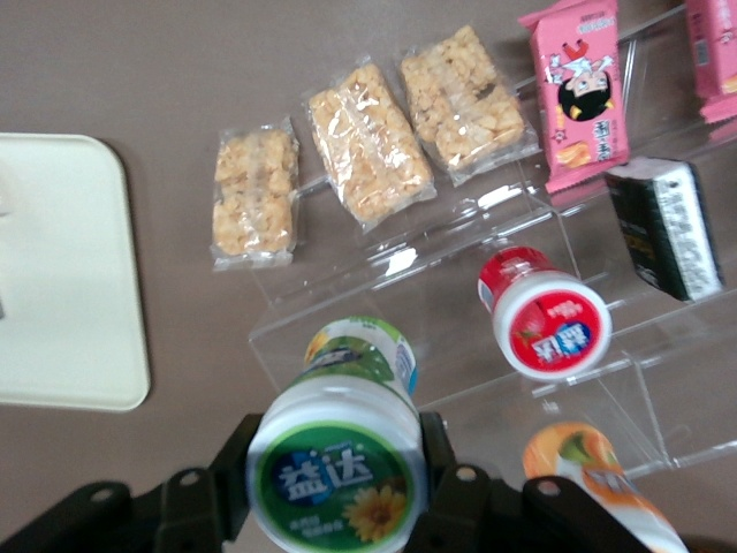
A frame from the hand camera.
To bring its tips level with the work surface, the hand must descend 249 mm.
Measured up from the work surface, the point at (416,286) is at 0 mm.
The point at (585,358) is 169 mm above the work surface.
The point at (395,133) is 44 mm above the work surface.
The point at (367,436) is 279 mm above the work surface.
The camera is 383 mm above the work surface.
